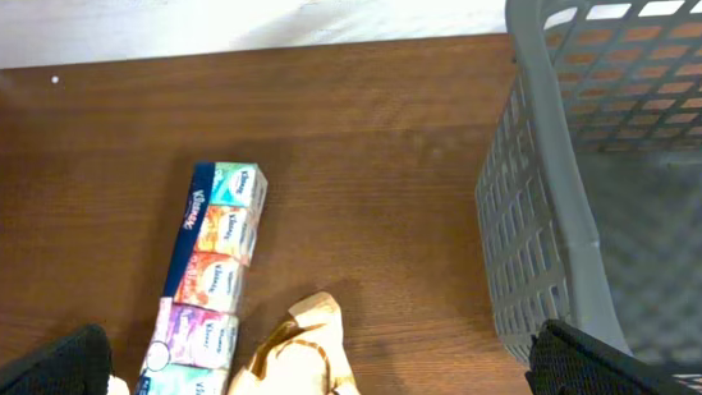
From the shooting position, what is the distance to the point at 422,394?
0.425 m

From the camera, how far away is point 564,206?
0.202 m

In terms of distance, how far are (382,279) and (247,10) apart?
15.04 inches

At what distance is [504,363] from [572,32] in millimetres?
319

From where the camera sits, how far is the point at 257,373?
40.2cm

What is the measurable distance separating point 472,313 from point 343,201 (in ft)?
0.634

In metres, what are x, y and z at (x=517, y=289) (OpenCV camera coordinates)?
(0.131, 0.073, 0.334)

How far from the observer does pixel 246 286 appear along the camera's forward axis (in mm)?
467

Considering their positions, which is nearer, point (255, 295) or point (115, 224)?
point (255, 295)

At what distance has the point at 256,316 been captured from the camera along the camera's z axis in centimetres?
45.5

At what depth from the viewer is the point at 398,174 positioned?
0.520 meters

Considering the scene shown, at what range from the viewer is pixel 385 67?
22.98 inches

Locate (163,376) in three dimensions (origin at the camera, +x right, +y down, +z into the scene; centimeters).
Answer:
(-17.4, 16.6, 37.4)

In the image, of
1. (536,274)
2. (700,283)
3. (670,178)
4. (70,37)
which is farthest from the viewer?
(70,37)

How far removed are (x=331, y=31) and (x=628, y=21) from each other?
371 millimetres

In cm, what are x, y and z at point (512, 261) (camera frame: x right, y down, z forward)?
(13.0, 5.2, 34.1)

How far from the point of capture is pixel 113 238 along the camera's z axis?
1.613 feet

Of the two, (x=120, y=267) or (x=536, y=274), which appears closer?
(x=536, y=274)

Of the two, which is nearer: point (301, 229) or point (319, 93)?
point (301, 229)

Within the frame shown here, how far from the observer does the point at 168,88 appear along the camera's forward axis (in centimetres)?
57.5

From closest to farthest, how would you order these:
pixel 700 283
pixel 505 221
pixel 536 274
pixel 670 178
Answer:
pixel 536 274, pixel 505 221, pixel 700 283, pixel 670 178

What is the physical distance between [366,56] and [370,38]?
3.0 centimetres

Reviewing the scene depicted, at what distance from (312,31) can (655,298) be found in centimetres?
51.6
